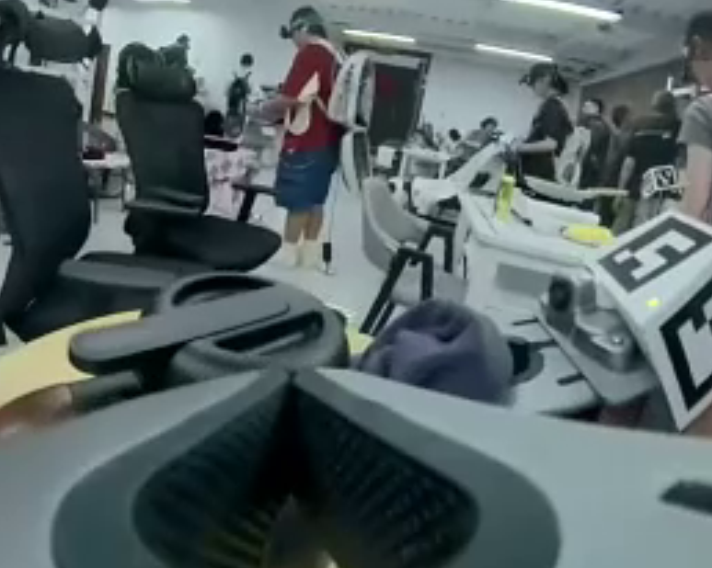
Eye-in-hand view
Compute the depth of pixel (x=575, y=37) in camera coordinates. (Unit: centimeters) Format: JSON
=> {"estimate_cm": 424.7}
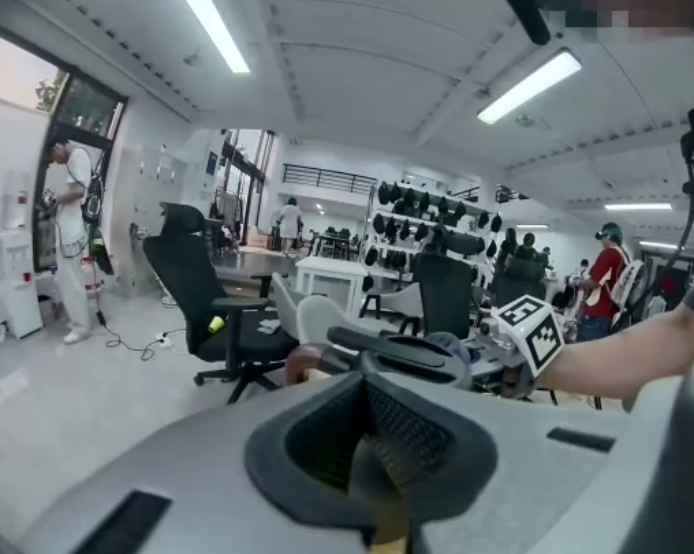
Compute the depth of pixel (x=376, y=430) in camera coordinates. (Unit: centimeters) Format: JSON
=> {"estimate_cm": 8.9}
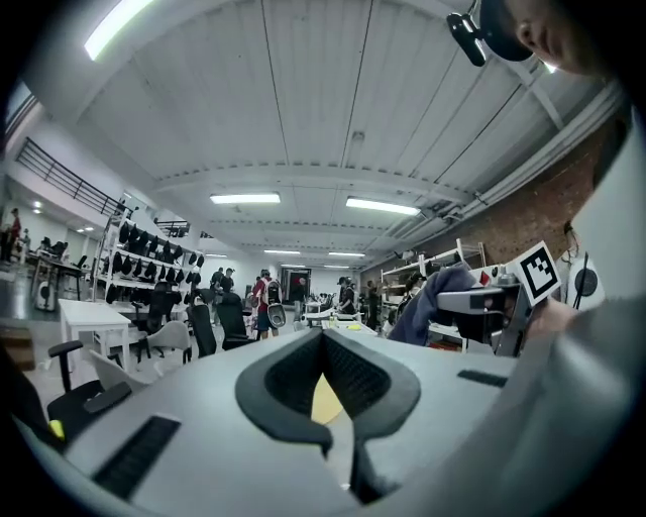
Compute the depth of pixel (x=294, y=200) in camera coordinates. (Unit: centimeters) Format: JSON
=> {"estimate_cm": 291.3}
